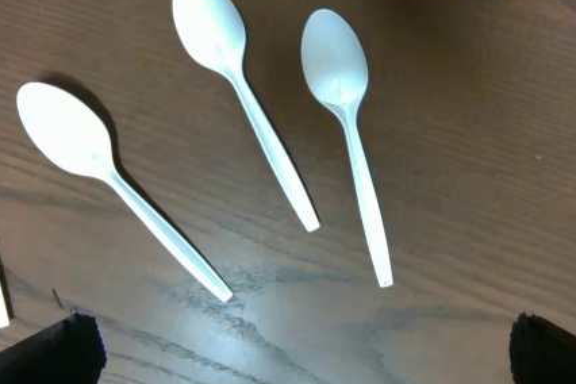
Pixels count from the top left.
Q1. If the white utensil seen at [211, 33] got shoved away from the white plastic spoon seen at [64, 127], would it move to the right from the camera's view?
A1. yes

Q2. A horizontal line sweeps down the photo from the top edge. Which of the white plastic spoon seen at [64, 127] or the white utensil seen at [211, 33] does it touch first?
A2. the white utensil

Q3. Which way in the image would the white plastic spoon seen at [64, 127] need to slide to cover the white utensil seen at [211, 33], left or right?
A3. right

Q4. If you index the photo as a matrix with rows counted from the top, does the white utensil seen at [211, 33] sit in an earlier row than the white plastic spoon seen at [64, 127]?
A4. yes

